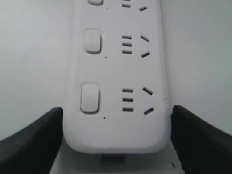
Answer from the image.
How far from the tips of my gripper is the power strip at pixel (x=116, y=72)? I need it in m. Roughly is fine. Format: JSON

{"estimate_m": 0.04}

